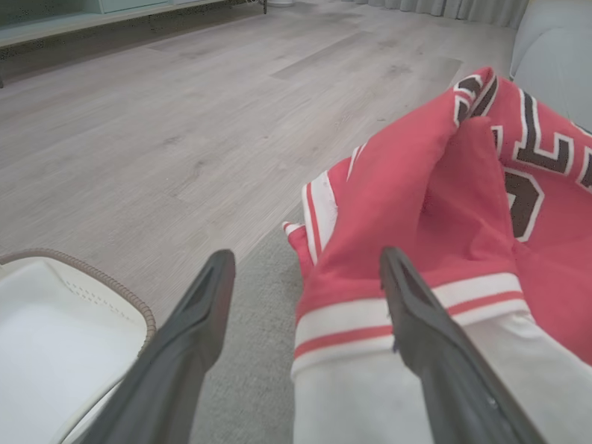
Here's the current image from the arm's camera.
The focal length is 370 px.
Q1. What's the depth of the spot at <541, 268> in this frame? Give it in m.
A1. 0.15 m.

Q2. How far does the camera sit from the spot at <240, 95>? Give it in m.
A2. 1.44 m.

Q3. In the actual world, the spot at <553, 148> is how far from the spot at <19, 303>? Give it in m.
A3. 0.66 m.

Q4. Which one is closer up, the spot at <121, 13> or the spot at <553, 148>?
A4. The spot at <553, 148>.

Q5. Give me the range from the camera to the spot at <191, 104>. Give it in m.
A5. 1.36 m.

